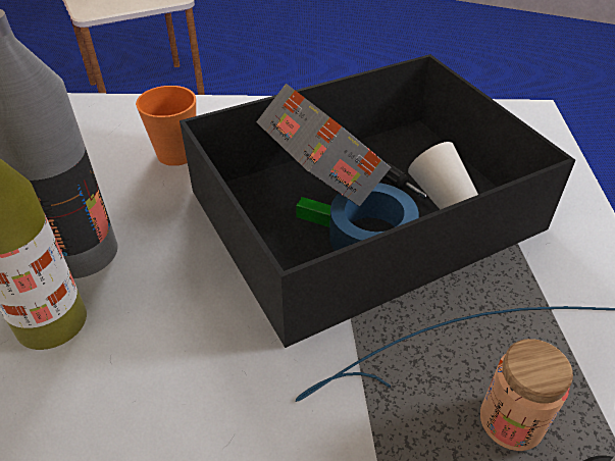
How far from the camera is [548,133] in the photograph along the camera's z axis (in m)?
0.937

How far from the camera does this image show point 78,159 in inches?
24.82

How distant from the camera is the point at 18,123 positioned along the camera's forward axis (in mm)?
564

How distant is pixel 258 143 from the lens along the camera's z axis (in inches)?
32.52

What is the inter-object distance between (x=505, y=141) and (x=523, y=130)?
4.2 centimetres

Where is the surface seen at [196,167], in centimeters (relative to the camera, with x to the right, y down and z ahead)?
(-14.3, -8.1, 75.2)

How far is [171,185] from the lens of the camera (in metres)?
0.844

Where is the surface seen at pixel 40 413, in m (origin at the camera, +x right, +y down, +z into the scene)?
(-0.266, 0.183, 0.594)

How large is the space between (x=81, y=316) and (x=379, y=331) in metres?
0.336

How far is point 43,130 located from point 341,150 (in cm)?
30.9

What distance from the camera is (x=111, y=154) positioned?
896 millimetres

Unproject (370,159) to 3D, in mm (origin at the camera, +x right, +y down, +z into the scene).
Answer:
(77, -85, 691)

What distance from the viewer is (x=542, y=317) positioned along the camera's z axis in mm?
669

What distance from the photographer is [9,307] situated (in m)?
0.596

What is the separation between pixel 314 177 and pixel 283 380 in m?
0.335

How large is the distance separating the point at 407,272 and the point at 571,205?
1.021 feet

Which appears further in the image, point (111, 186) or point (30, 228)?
point (111, 186)

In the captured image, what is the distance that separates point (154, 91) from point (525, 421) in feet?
2.164

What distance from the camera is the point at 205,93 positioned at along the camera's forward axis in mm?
2568
